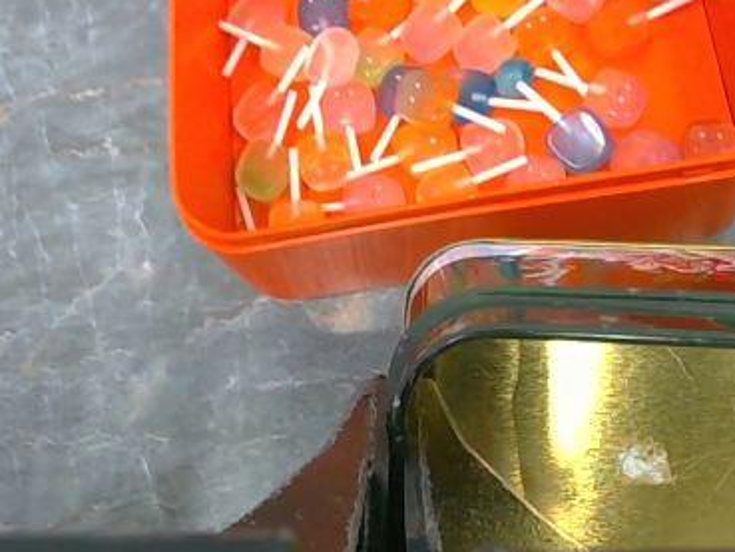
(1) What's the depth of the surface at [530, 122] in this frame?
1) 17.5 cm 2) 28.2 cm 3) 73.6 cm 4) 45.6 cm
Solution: 2
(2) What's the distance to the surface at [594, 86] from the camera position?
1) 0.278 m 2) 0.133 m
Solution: 1
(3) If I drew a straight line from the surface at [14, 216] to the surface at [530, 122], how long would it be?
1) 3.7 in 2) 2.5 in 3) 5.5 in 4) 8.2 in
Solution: 4
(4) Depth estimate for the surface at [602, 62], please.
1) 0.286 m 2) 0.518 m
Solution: 1
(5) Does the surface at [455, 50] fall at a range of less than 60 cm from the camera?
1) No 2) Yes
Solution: 2
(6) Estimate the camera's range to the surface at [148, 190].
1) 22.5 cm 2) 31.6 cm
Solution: 2
